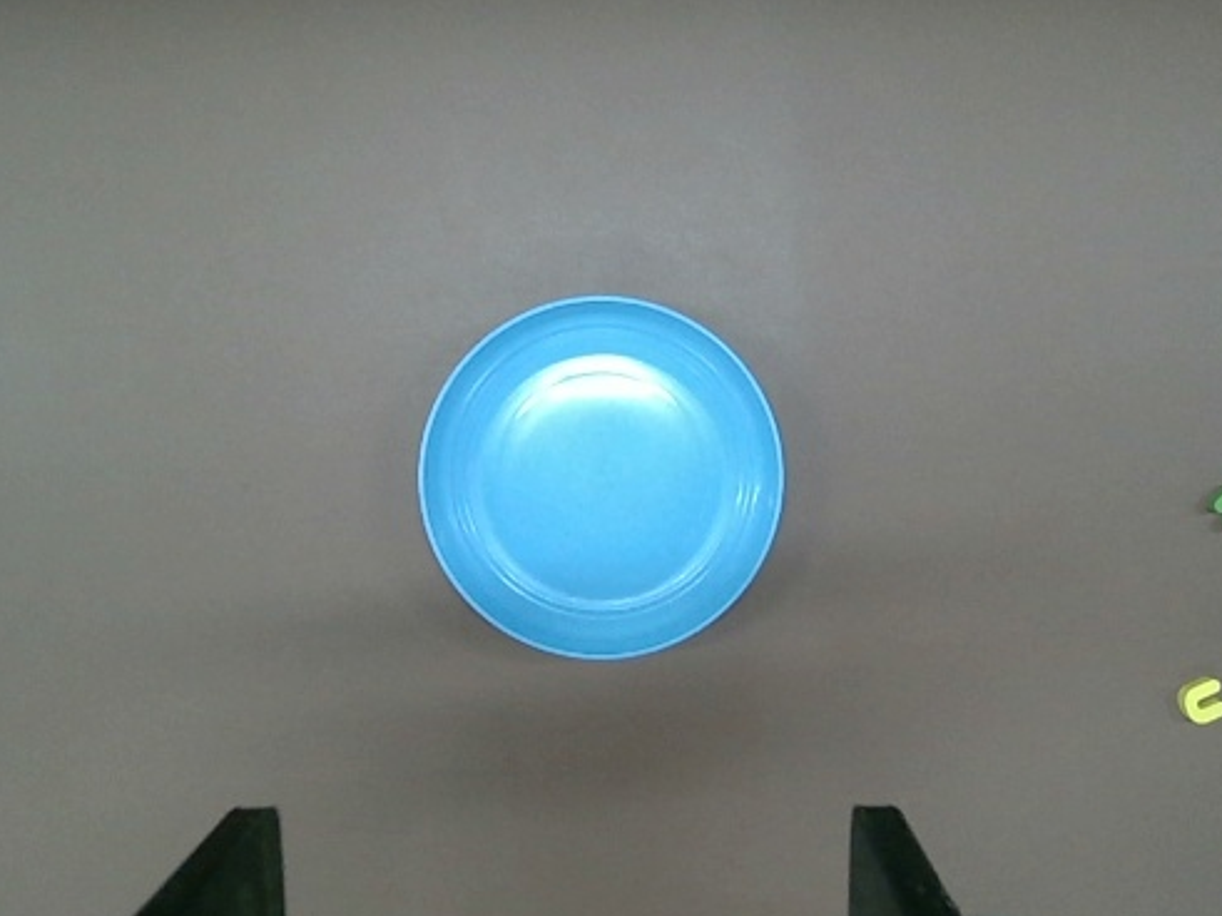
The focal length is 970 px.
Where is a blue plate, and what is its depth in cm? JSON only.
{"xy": [603, 451], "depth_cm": 53.9}
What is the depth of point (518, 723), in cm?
55.3
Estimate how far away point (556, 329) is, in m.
0.53
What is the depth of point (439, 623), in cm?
54.8
